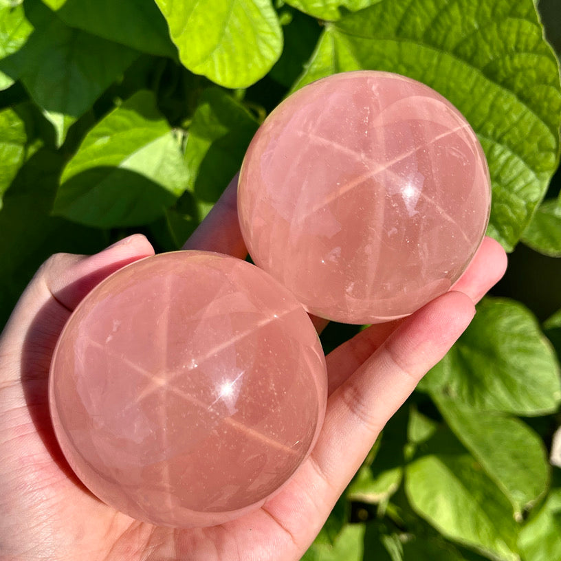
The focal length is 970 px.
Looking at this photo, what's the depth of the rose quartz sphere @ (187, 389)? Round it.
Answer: 22cm or so.
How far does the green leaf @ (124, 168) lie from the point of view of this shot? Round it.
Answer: Its depth is about 29cm.
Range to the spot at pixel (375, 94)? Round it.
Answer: 24cm, roughly.
